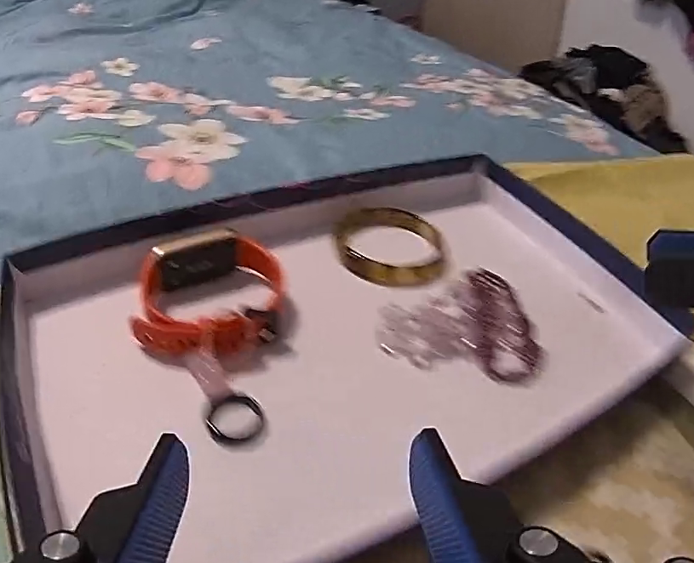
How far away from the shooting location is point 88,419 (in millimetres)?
184

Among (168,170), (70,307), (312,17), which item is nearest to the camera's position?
(70,307)

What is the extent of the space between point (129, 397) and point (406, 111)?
24.89 inches

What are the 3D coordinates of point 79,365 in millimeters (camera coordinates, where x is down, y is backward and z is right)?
(36, -204, -115)

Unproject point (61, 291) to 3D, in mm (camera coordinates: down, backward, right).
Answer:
(4, -233, -140)

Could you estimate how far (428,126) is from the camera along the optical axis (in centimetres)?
68.0

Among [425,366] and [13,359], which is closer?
[13,359]

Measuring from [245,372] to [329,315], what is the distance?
5.2 centimetres

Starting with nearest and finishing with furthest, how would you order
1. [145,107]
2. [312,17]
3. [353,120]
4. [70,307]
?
[70,307], [145,107], [353,120], [312,17]

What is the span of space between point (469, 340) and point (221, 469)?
125mm

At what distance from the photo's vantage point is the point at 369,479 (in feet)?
0.590

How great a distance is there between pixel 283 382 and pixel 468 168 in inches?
8.06

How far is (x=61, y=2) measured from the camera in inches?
51.44

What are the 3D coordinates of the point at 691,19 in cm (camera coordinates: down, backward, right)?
(-80.6, -119.4, 106.5)

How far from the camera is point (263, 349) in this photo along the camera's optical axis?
22.4 centimetres

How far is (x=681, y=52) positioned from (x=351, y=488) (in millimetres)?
1849

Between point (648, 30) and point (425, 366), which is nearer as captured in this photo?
point (425, 366)

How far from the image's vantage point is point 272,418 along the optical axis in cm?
19.6

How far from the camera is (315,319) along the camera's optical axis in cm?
24.2

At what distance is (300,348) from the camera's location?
0.227 meters

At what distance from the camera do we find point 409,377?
0.221 meters

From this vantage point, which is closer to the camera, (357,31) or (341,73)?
(341,73)

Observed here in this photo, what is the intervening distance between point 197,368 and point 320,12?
1317 millimetres
